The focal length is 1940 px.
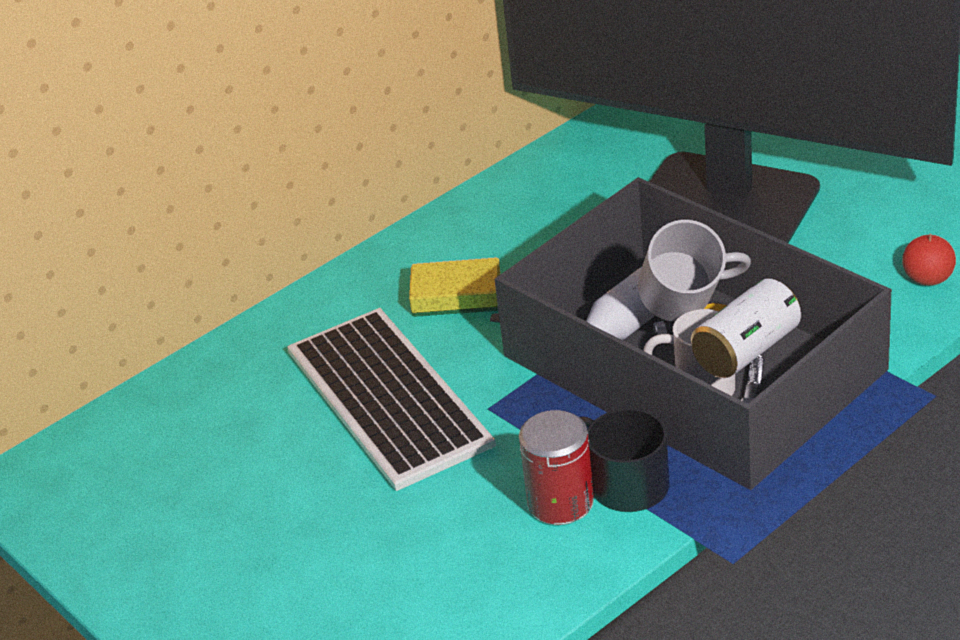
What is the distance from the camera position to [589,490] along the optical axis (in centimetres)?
212.6

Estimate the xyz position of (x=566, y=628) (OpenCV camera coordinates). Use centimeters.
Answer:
(9.0, 32.1, 201.5)

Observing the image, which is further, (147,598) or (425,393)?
(425,393)

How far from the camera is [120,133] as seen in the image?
7.363 ft

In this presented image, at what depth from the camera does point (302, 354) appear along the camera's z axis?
2392 mm

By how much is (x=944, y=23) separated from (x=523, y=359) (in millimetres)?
632

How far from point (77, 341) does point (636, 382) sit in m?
0.677

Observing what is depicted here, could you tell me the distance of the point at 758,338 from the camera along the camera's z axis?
2148 millimetres

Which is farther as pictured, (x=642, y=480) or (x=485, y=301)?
(x=485, y=301)

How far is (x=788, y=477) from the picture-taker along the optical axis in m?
2.154

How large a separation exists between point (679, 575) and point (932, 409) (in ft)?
1.958

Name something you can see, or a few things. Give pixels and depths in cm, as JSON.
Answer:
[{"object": "sponge", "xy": [454, 287], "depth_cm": 243.8}]

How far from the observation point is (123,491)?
2.251m

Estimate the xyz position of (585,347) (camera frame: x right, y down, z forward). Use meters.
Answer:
(0.121, 0.032, 2.232)

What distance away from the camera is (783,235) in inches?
97.88

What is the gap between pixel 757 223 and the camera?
98.89 inches

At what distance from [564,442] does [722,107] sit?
23.89 inches

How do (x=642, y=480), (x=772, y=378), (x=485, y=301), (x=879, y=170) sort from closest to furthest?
(x=642, y=480) → (x=772, y=378) → (x=485, y=301) → (x=879, y=170)
